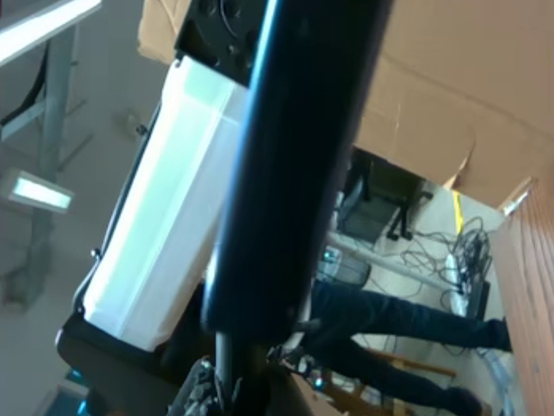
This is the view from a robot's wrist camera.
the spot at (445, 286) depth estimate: 115.3 in
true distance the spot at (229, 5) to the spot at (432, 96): 25.6 in
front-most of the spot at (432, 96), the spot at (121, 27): the spot at (432, 96)
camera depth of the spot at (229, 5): 8.1 in
